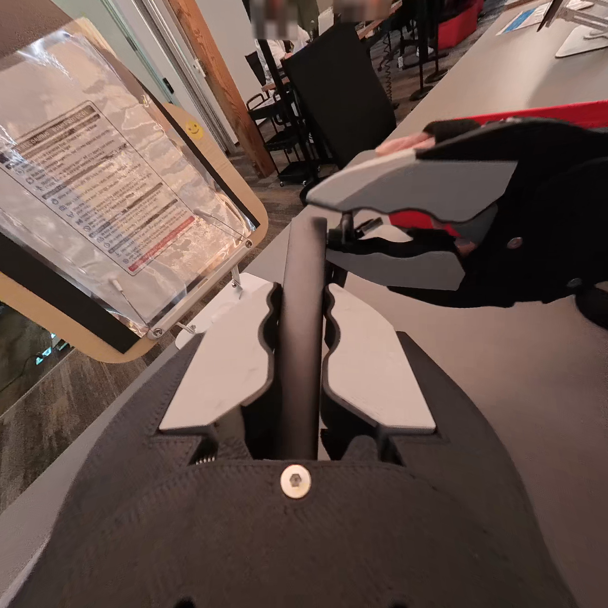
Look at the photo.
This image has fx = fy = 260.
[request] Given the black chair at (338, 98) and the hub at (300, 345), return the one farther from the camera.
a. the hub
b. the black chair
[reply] b.
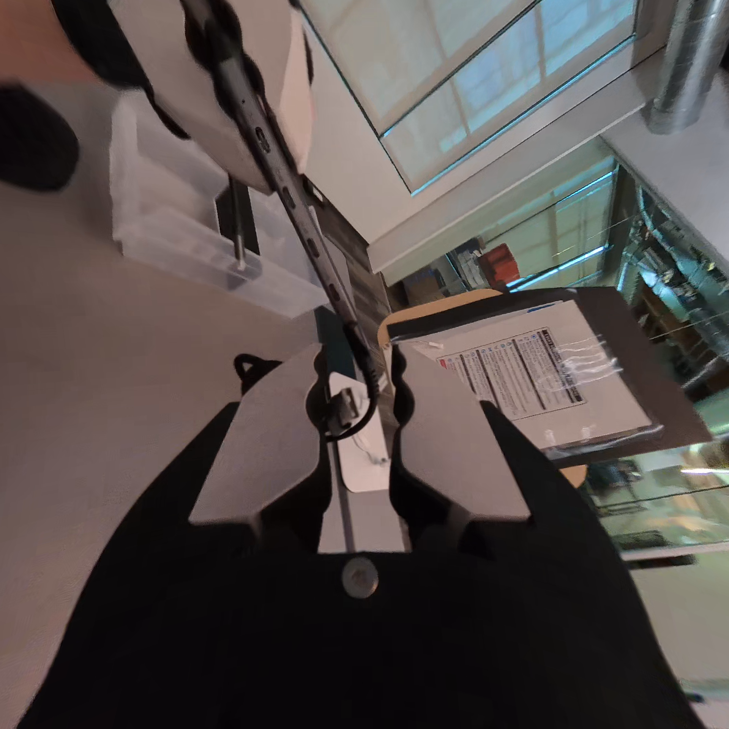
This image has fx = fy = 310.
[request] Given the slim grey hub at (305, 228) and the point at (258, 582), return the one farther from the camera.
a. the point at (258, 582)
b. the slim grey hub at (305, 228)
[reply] b.
